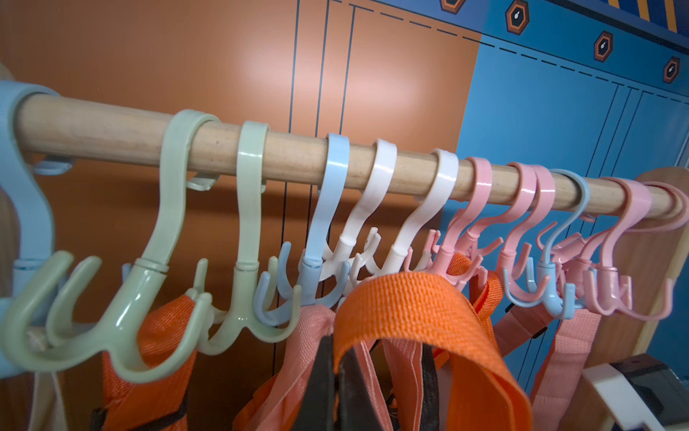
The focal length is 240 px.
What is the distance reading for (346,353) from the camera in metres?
0.08

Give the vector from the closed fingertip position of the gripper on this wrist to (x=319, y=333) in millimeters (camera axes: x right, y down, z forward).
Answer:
(-12, 22, 59)

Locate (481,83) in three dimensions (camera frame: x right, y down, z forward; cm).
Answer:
(23.1, -19.2, 38.5)

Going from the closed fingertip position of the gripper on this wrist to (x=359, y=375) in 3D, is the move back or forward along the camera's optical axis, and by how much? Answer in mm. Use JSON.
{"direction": "back", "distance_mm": 23}

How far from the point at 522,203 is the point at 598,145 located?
1.649ft

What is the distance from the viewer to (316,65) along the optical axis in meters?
0.32

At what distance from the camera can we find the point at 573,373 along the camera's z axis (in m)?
0.27

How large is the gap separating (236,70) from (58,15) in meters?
0.18

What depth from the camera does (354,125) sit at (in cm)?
35.4

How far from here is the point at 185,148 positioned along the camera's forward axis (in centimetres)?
12.2

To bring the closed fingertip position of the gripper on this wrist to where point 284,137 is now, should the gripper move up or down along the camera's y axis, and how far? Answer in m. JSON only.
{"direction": "up", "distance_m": 0.090}

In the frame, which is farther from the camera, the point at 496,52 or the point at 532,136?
the point at 532,136

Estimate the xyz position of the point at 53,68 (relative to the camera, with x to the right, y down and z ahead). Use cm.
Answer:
(-31.2, -14.7, 26.4)

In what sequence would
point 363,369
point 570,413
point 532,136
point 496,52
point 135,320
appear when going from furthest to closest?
point 532,136, point 496,52, point 570,413, point 363,369, point 135,320

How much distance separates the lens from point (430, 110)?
1.231ft

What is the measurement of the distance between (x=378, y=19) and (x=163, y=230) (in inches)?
13.94

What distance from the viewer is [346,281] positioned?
0.19 m

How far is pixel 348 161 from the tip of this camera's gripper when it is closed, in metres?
0.09

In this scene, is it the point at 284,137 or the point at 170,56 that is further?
the point at 170,56

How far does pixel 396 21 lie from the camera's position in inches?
13.10

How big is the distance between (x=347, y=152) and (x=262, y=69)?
0.793ft

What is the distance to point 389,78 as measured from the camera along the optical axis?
1.147 feet

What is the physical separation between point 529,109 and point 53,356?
595mm

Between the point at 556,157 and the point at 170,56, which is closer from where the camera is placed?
the point at 170,56

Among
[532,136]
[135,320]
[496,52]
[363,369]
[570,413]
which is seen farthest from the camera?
[532,136]

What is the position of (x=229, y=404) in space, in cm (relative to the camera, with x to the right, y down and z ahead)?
(-18.7, 31.5, 42.0)

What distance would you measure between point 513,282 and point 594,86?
0.47m
